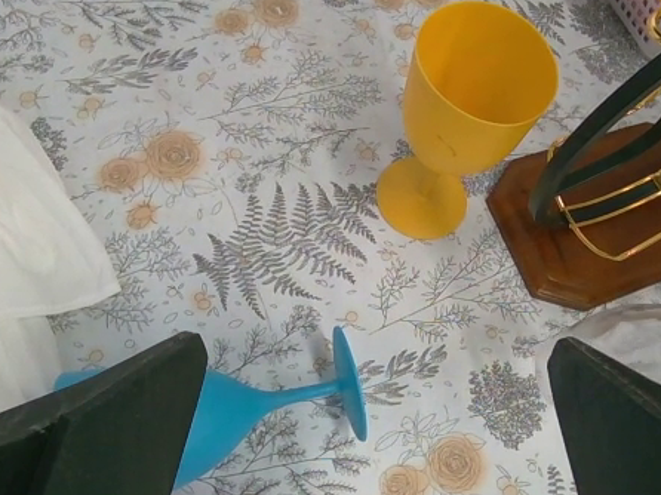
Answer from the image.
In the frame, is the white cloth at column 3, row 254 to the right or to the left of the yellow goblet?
left

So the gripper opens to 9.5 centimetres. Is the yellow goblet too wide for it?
no

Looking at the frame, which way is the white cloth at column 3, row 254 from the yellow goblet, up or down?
down

